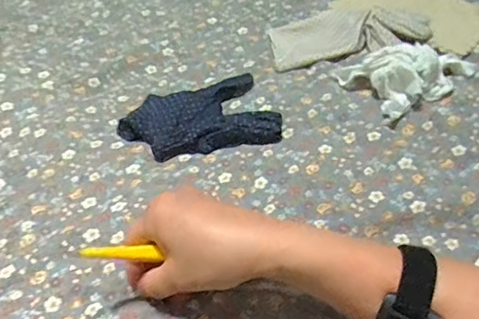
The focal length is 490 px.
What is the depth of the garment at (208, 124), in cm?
50.2
